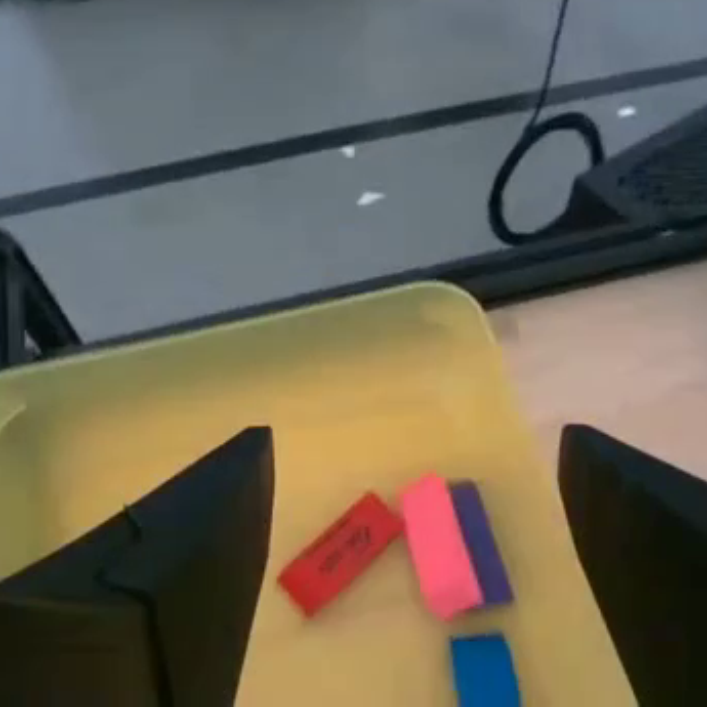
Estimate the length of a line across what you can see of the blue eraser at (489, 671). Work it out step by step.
Real size: about 2.0 cm
Endpoints: (454, 675), (513, 669)
Size in the image = sqrt((513 - 454)^2 + (675 - 669)^2) = 59 px
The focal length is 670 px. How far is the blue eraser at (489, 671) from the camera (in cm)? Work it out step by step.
Depth = focal length * real size / size in the image = 670 * 2.0 / 59 = 22.7 cm
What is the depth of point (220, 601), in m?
0.078
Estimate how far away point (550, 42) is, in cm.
185.7
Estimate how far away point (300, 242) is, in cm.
146.5
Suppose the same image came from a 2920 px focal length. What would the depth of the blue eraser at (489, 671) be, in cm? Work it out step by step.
Depth = focal length * real size / size in the image = 2920 * 2.0 / 59 = 99.0 cm
